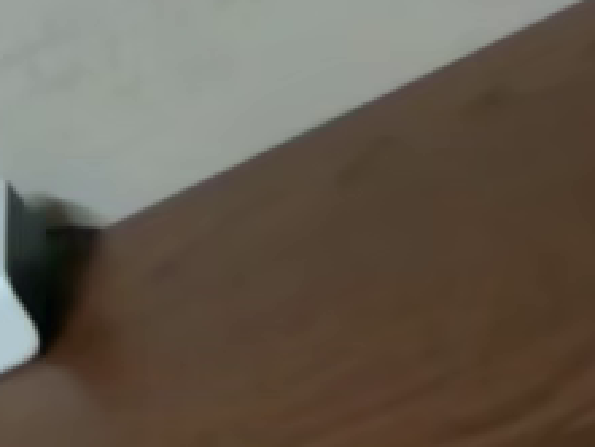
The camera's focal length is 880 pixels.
the surface at <205, 281> distance from viewpoint: 512 mm
larger camera distance the surface at <391, 17> or the surface at <354, 235>: the surface at <391, 17>
farther target (the surface at <359, 432>, the surface at <44, 57>): the surface at <44, 57>
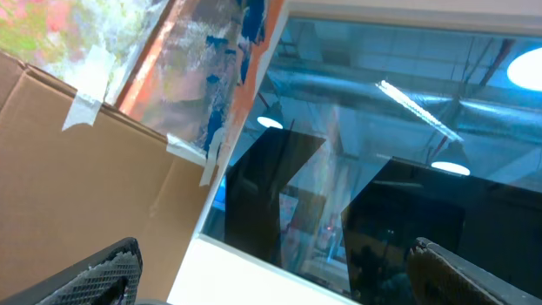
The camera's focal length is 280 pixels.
the surface at <275, 243> distance from viewpoint: 856 mm
larger camera distance the surface at <535, 156> or the surface at <400, 71>: the surface at <400, 71>
farther target (the surface at <137, 233>, the surface at <138, 38>): the surface at <137, 233>
